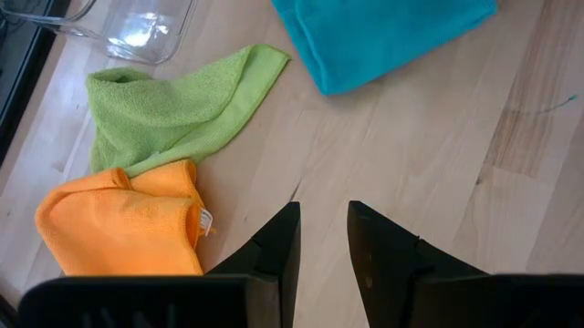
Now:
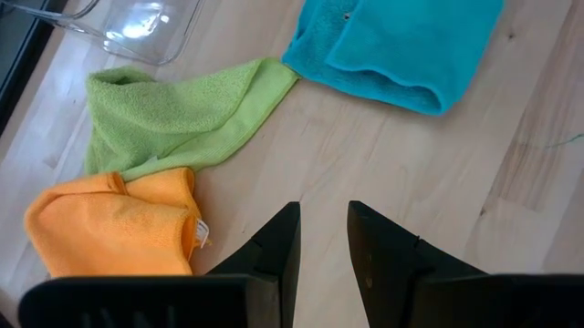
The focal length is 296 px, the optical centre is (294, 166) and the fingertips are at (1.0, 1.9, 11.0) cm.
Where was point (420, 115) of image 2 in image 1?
[411, 90]
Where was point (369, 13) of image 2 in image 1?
out of view
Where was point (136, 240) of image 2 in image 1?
[142, 232]
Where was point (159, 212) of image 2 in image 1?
[163, 204]
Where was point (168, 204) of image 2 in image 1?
[171, 196]
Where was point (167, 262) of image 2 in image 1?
[173, 252]
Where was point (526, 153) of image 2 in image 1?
[519, 120]
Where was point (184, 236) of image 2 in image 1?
[189, 225]
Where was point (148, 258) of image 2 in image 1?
[154, 248]
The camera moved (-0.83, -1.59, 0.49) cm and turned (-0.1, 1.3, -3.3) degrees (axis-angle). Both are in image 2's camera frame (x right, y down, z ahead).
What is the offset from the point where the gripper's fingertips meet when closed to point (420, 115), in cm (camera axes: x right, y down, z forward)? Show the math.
Same point in image 1: (411, 90)
Lens distortion: small
With the camera's turn undone = (411, 90) rotated by (0.1, -1.3, 3.3) degrees = (407, 97)
Shift in y = 97 − 115 = -18 px
Pixels from centre = 97 − 166 = -69 px
Depth = (focal length × move down − pixels from centre × move ahead) ÷ shift = (296 × (-1.59) − (-69) × 0.49) ÷ (-18) = (-470.64 − (-33.81)) ÷ (-18) = -436.83 ÷ (-18) = 24.3 cm
Right of the camera = (x − centre x) × depth ÷ focal length = (420 − 294) × 24.3 ÷ 296 = 10.3 cm
Down from the camera = (y − centre y) × depth ÷ focal length = (115 − 166) × 24.3 ÷ 296 = -4.2 cm
From the fingertips = (right, down, depth) − fingertips = (10.3, -4.2, 24.3) − (1.0, 1.9, 11.0) = (9.3, -6.1, 13.3) cm
If I closed now, would that point be between the fingertips? no
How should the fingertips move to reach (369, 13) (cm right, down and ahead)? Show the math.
Same point in image 1: out of view, so can't triangulate
Depth by eye ≈ 26.7 cm
Right of the camera ≈ 6.8 cm
Down from the camera ≈ -14.0 cm
From the fingertips = (right, down, depth) − fingertips = (6.8, -14.0, 26.7) − (1.0, 1.9, 11.0) = (5.8, -15.9, 15.7) cm
If I closed now, would that point be between the fingertips? no
